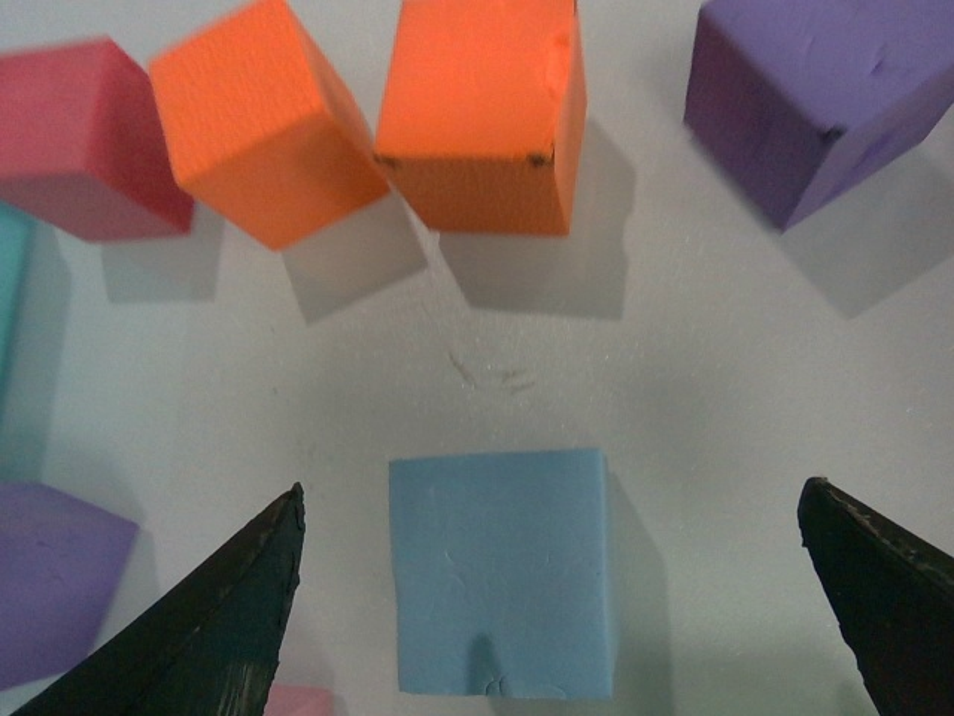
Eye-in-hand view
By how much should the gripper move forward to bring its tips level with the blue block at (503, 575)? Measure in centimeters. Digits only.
3.0

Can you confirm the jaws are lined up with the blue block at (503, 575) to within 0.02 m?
nope

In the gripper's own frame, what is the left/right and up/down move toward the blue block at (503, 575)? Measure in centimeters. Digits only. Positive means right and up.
(-0.2, -5.4)

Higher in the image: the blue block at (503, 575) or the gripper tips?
the gripper tips

